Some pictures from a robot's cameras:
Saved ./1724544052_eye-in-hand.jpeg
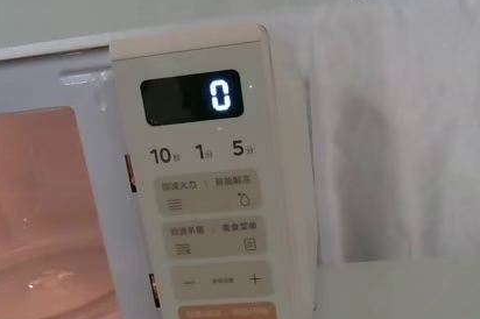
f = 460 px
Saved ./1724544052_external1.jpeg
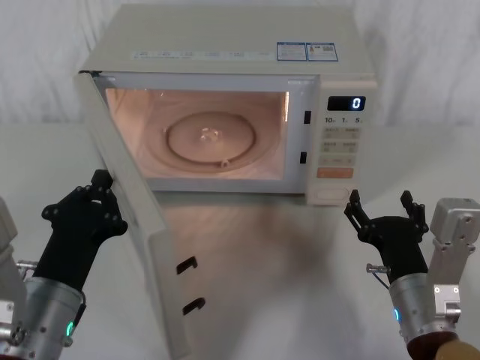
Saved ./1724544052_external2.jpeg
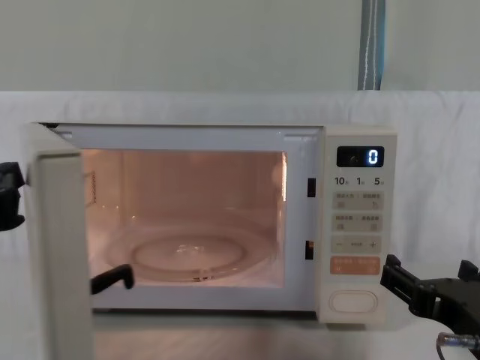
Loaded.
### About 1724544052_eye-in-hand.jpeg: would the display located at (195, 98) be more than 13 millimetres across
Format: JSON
{"result": true}

